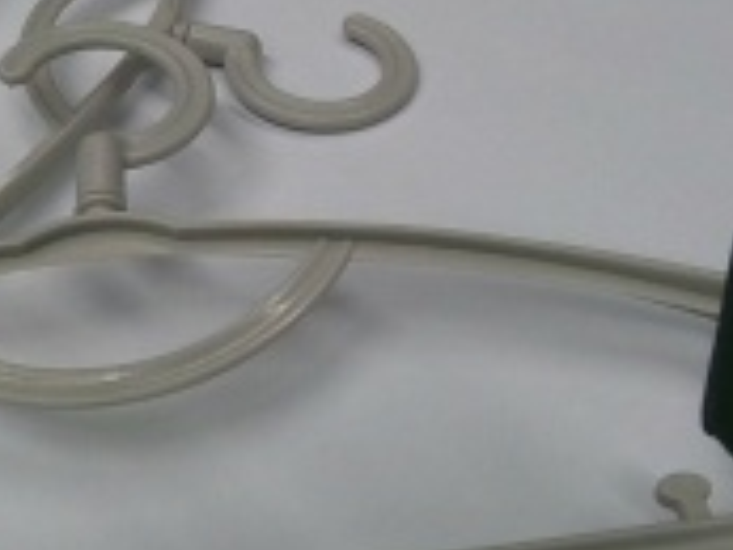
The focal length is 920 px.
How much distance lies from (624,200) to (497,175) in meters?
0.035

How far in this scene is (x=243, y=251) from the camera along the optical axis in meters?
0.229

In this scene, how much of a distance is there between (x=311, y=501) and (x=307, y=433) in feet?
0.056

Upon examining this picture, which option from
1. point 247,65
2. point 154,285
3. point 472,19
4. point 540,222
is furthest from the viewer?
point 472,19

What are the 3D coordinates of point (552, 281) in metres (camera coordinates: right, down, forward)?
(0.047, 0.001, 0.251)

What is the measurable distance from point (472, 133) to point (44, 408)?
15.3 cm

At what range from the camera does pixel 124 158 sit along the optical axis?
0.262m

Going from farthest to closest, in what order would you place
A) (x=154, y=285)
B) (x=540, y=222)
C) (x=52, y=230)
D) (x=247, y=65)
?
(x=247, y=65)
(x=540, y=222)
(x=154, y=285)
(x=52, y=230)

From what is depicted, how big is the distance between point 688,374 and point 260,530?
108 mm

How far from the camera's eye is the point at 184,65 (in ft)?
0.946

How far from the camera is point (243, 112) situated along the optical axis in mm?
295

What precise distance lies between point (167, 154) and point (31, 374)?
0.090m

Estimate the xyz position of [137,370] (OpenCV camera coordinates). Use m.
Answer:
(-0.052, 0.022, 0.205)

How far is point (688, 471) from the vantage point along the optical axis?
0.216 m

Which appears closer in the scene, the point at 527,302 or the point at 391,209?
the point at 527,302

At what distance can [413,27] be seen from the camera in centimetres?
33.0

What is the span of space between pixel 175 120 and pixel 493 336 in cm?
11.4

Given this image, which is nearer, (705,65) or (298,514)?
(298,514)

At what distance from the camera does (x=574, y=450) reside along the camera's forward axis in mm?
218

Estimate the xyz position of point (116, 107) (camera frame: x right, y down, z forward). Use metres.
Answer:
(-0.082, -0.055, 0.291)

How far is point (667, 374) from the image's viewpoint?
233 mm

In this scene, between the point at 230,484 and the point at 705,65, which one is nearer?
the point at 230,484

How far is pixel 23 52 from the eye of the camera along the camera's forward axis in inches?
11.31
